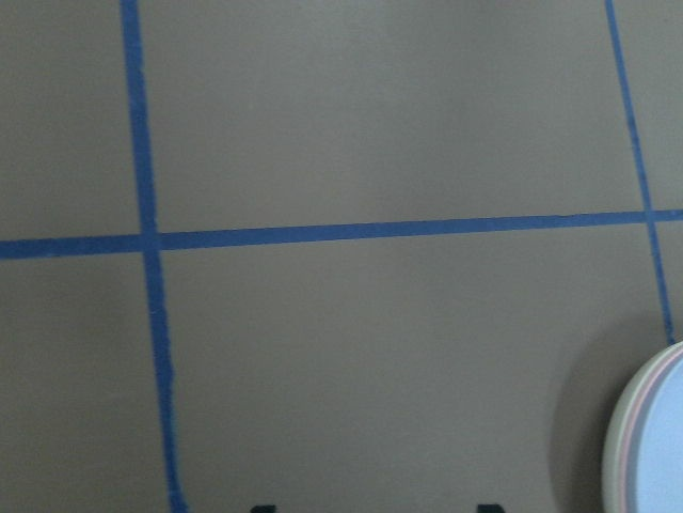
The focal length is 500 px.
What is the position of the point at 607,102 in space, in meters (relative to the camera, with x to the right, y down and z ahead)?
(0.227, -0.134, 0.422)

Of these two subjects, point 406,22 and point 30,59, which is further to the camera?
point 406,22

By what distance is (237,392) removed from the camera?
0.940 feet

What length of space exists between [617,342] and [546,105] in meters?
0.197

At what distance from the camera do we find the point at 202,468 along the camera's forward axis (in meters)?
0.275

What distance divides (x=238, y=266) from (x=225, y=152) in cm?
7.0

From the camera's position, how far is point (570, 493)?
1.181ft

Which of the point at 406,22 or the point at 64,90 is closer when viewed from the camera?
the point at 64,90

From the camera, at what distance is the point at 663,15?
1.520 feet

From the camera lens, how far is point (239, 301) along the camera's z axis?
29.3cm

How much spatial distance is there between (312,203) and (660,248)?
312 mm

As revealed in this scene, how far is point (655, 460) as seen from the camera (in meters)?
0.378

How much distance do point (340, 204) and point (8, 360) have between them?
0.203 m

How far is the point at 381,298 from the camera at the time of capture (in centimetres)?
32.6

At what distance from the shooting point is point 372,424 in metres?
0.314

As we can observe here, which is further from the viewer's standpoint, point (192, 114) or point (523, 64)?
point (523, 64)

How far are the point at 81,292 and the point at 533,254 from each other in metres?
0.304

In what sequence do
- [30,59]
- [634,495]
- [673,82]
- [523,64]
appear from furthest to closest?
[673,82]
[523,64]
[634,495]
[30,59]

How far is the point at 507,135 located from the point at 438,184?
0.252ft

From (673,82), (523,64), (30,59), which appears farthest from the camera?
(673,82)

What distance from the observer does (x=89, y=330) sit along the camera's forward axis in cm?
26.3

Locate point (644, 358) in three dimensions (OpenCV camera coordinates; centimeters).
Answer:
(24.5, 8.0, 40.2)

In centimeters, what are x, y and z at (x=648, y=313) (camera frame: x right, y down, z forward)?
(25.3, 4.5, 40.9)
